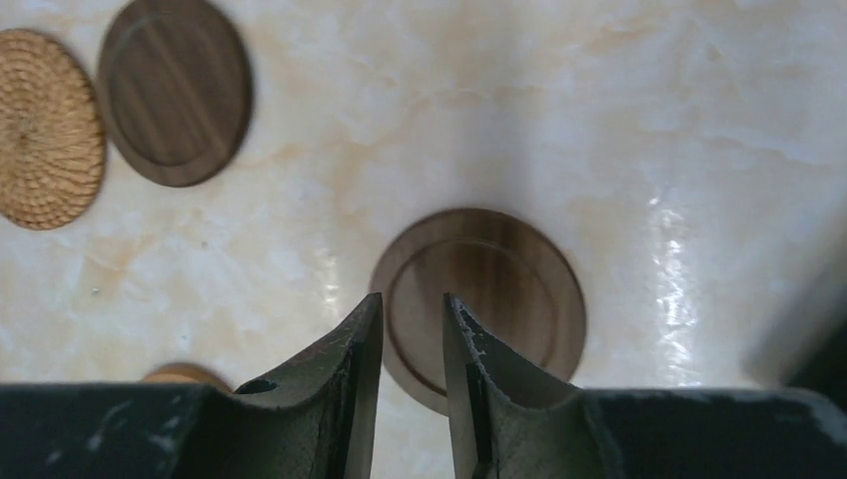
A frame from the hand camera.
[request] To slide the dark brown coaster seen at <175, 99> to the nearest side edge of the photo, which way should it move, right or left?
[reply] Left.
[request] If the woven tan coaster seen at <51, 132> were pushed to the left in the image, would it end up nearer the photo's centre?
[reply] No.
